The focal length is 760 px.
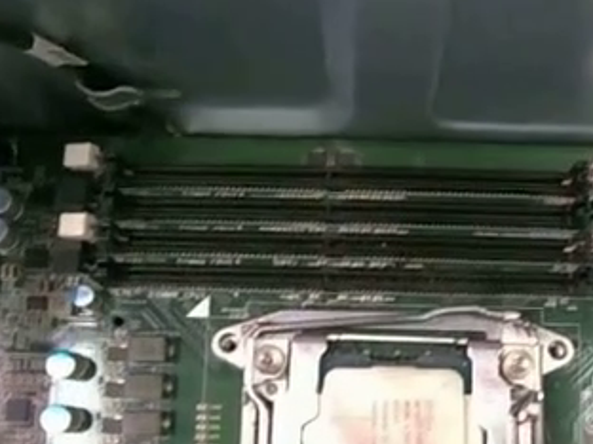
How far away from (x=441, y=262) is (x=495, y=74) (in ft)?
0.18

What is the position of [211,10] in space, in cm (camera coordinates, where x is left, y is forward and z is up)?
(1.8, 17.7, 4.7)

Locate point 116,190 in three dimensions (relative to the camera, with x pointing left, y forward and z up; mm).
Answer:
(51, 223, 8)

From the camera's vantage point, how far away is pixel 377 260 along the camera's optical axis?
8.64 inches

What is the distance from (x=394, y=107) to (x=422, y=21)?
0.04 m

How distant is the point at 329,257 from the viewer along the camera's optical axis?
8.68 inches

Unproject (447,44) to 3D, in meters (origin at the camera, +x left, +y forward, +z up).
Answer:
(-0.036, 0.181, 0.042)

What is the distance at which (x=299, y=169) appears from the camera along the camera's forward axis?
225 millimetres

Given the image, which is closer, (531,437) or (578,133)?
(531,437)

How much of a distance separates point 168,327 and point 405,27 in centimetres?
10.6

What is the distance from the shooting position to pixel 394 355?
207 mm

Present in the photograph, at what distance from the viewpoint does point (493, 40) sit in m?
0.18

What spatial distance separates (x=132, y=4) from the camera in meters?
0.18

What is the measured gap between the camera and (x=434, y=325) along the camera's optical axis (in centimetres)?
21.0

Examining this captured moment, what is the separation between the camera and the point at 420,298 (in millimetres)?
214

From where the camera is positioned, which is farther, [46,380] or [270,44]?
[46,380]

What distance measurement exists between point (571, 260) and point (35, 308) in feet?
0.51

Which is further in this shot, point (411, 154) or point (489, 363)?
point (411, 154)

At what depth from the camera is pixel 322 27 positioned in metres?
0.18

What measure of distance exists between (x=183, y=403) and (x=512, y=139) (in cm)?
12.3

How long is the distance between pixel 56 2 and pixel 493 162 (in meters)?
0.12
